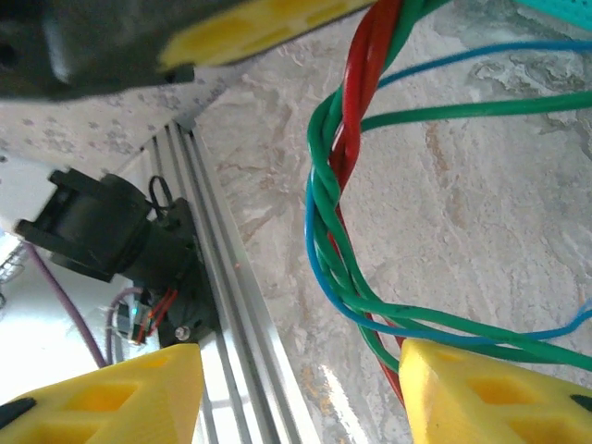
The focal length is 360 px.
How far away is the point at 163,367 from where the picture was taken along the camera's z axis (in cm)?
7.7

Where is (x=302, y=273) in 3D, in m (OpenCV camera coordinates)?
(0.005, 0.044, 0.313)

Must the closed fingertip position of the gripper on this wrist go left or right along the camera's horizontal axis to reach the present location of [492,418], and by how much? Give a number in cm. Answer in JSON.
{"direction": "right", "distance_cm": 3.0}

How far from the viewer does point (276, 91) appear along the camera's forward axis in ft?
1.559

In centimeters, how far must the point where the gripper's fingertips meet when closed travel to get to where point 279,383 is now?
20.2

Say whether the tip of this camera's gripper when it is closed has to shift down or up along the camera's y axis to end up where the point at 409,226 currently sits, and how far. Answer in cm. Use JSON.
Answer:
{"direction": "up", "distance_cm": 3.3}

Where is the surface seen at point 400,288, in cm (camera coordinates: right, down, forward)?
(7.4, 4.7, 26.1)

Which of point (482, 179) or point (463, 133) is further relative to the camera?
point (463, 133)

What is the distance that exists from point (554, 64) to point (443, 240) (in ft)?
0.549

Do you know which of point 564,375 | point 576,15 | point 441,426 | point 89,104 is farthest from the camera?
point 89,104

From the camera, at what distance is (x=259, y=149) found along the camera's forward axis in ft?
1.426

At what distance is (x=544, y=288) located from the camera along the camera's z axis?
213 millimetres

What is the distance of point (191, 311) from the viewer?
1.161 ft

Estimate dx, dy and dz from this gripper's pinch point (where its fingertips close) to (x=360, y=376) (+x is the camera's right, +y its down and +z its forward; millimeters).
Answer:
(42, 70, 153)

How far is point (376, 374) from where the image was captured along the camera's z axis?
0.790ft

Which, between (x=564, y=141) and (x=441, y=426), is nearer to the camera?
(x=441, y=426)

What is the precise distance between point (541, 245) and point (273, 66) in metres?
0.417

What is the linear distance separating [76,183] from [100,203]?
0.024 meters

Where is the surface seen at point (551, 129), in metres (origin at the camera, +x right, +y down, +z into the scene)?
(0.182, -0.066, 0.255)

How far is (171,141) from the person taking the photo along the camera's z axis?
57.9 centimetres

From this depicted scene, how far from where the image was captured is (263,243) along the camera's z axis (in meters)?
0.356

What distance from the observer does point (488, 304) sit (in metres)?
0.225

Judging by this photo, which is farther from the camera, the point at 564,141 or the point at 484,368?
the point at 564,141

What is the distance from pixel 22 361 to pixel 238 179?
16.00 inches

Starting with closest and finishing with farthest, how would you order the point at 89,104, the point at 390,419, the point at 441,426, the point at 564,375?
the point at 441,426
the point at 564,375
the point at 390,419
the point at 89,104

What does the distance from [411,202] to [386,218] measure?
0.078 ft

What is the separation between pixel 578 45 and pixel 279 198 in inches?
10.92
